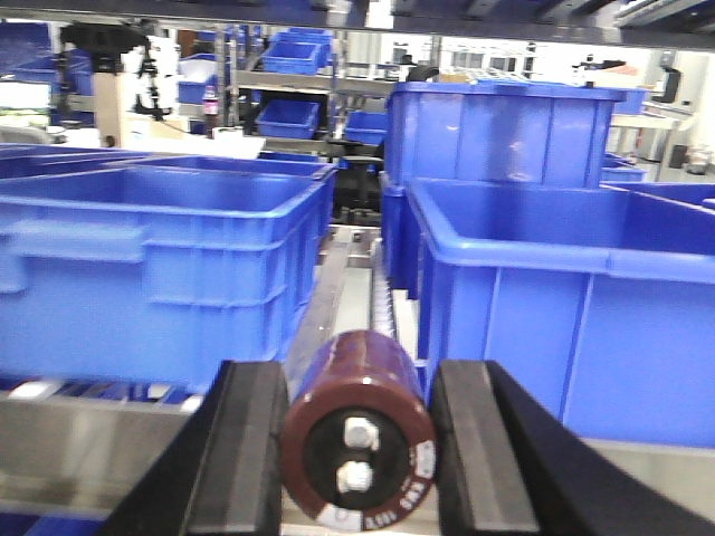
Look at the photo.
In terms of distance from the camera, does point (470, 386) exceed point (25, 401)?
no

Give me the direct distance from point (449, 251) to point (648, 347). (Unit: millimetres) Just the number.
176

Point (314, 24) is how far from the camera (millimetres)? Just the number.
1075

